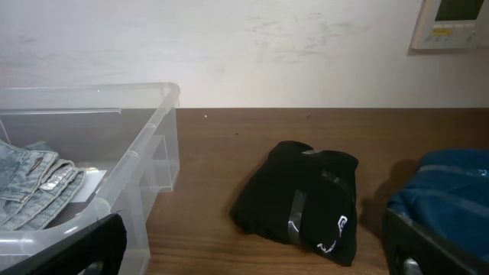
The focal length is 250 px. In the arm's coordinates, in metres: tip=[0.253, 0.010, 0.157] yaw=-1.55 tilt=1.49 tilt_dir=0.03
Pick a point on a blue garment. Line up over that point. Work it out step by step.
Blue garment: at (442, 199)
Where the gripper would land: below the image
Gap right in the image ≈ 0.212 m
Gap up in the image ≈ 0.135 m
Image right, in the arm's axes = (cos(yaw), sin(yaw)) = (cos(-1.55), sin(-1.55)) = (0.021, -1.000)
Image up, in the arm's axes = (-sin(yaw), cos(yaw)) = (1.000, 0.021)
Move = gap right × image right + gap up × image up = 0.212 × (0.021, -1.000) + 0.135 × (1.000, 0.021) = (0.139, -0.209) m
Target = tip + move = (0.253, 0.010) + (0.139, -0.209) = (0.392, -0.199) m
Length of the move = √(0.139² + (-0.209)²) = 0.251 m
Already lined up (within 0.02 m)? 0.251 ≥ 0.02, so no
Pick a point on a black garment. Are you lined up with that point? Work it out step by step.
Black garment: at (294, 171)
Where the gripper would land: below the image
Gap right in the image ≈ 0.062 m
Gap up in the image ≈ 0.188 m
Image right, in the arm's axes = (cos(yaw), sin(yaw)) = (cos(-1.55), sin(-1.55)) = (0.021, -1.000)
Image up, in the arm's axes = (-sin(yaw), cos(yaw)) = (1.000, 0.021)
Move = gap right × image right + gap up × image up = 0.062 × (0.021, -1.000) + 0.188 × (1.000, 0.021) = (0.189, -0.058) m
Target = tip + move = (0.253, 0.010) + (0.189, -0.058) = (0.442, -0.048) m
Length of the move = √(0.189² + (-0.058)²) = 0.198 m
Lined up (within 0.02 m)? 0.198 ≥ 0.02, so no
